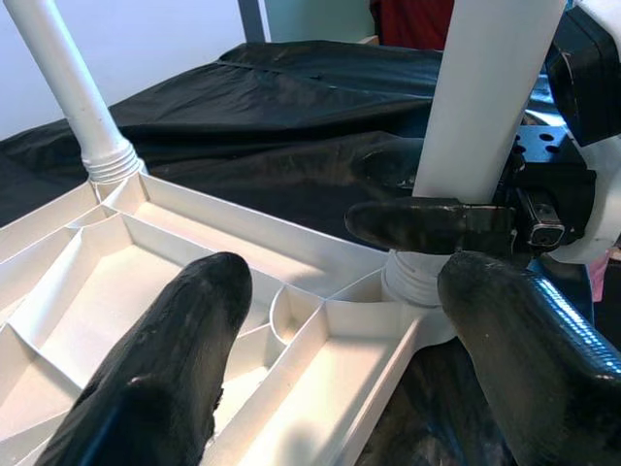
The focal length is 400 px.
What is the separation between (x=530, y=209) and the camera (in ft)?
0.48

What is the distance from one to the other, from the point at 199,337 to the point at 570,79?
0.14 meters

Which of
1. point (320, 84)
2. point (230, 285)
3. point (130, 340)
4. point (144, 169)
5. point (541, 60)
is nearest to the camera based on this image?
point (130, 340)

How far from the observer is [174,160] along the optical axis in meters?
0.44

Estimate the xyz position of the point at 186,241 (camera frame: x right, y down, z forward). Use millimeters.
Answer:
(-93, 6, 280)

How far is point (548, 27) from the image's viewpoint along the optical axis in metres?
0.12

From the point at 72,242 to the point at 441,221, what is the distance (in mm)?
274

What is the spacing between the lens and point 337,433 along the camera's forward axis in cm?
18.1

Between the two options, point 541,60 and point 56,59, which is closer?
point 541,60

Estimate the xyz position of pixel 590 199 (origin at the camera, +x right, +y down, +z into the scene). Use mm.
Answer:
(105, -13, 149)

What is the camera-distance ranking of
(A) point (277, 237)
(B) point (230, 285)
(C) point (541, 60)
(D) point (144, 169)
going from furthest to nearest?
1. (D) point (144, 169)
2. (A) point (277, 237)
3. (C) point (541, 60)
4. (B) point (230, 285)

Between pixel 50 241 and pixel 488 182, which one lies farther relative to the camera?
pixel 50 241

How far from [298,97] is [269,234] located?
1.068ft

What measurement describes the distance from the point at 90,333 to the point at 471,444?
0.23 metres

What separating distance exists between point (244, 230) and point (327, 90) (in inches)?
12.46

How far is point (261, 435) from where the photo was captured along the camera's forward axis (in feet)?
0.61

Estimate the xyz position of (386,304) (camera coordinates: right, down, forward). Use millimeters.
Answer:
(37, 38, 209)

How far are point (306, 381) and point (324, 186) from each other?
0.695ft

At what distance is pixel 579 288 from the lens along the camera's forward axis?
0.24 meters

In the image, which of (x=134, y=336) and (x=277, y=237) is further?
(x=277, y=237)

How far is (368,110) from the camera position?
17.49 inches

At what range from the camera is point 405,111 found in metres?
0.43

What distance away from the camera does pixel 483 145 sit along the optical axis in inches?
5.88
